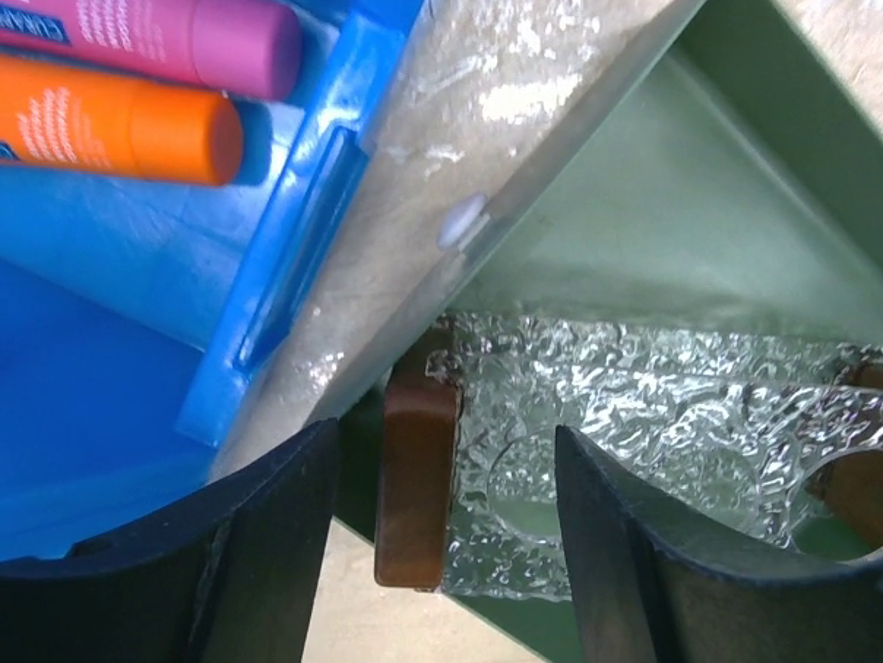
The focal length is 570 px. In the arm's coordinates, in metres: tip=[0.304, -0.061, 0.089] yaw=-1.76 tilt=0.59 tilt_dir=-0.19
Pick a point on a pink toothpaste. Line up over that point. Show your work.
Pink toothpaste: at (199, 32)
Spot straight below the gripper: (445, 431)
Offset right in the image ~ -0.070 m
Offset up in the image ~ 0.104 m
Image right, in the arm's axes = (cos(yaw), sin(yaw)) = (cos(-1.76), sin(-1.76)) = (-0.188, -0.982)
Image up, in the arm's axes = (-sin(yaw), cos(yaw)) = (0.982, -0.188)
Move = offset right * image right + offset up * image up = -0.070 * (-0.188, -0.982) + 0.104 * (0.982, -0.188) = (0.115, 0.049) m
Goal = tip + move = (0.304, -0.061) + (0.115, 0.049) = (0.419, -0.012) m
Distance to move = sqrt(0.115**2 + 0.049**2) = 0.125 m
Lined up already (within 0.02 m)? 0.125 >= 0.02, so no
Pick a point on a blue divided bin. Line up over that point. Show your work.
Blue divided bin: at (151, 296)
Spot straight below the gripper: (445, 431)
Offset right in the image ~ -0.111 m
Offset up in the image ~ 0.022 m
Image right, in the arm's axes = (cos(yaw), sin(yaw)) = (cos(-1.76), sin(-1.76)) = (-0.188, -0.982)
Image up, in the arm's axes = (-sin(yaw), cos(yaw)) = (0.982, -0.188)
Move = offset right * image right + offset up * image up = -0.111 * (-0.188, -0.982) + 0.022 * (0.982, -0.188) = (0.042, 0.105) m
Goal = tip + move = (0.304, -0.061) + (0.042, 0.105) = (0.346, 0.044) m
Distance to move = sqrt(0.042**2 + 0.105**2) = 0.113 m
Lined up already (within 0.02 m)? 0.113 >= 0.02, so no
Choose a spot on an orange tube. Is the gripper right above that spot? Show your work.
Orange tube: at (66, 116)
Spot straight below the gripper: (445, 431)
Offset right in the image ~ -0.111 m
Offset up in the image ~ 0.082 m
Image right, in the arm's axes = (cos(yaw), sin(yaw)) = (cos(-1.76), sin(-1.76)) = (-0.188, -0.982)
Image up, in the arm's axes = (-sin(yaw), cos(yaw)) = (0.982, -0.188)
Move = offset right * image right + offset up * image up = -0.111 * (-0.188, -0.982) + 0.082 * (0.982, -0.188) = (0.101, 0.094) m
Goal = tip + move = (0.304, -0.061) + (0.101, 0.094) = (0.405, 0.033) m
Distance to move = sqrt(0.101**2 + 0.094**2) = 0.138 m
Lined up (within 0.02 m)? 0.138 >= 0.02, so no
